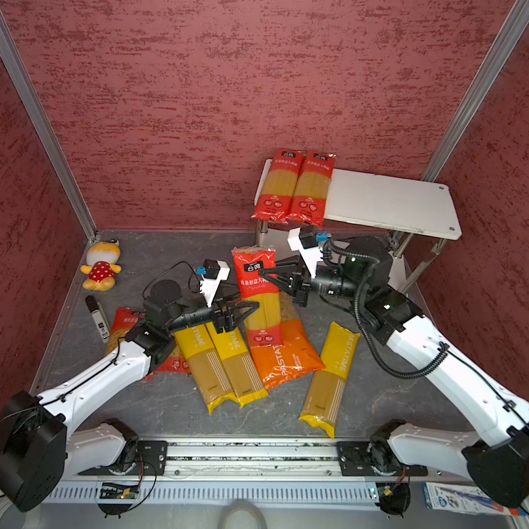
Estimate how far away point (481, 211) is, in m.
0.864
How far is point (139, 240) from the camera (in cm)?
120.9
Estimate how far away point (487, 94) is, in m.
0.840
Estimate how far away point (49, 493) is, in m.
0.440
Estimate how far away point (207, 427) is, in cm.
79.9
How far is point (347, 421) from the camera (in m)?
0.815
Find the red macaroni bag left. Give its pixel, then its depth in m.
(173, 361), 0.872 m
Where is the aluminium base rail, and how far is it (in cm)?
(213, 472), 74.2 cm
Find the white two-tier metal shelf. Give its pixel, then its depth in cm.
(396, 206), 132.7 cm
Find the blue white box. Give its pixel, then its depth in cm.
(439, 497), 70.2 cm
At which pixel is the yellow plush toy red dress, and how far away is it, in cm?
(102, 267), 104.4 cm
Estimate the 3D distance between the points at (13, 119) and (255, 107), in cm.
63.6
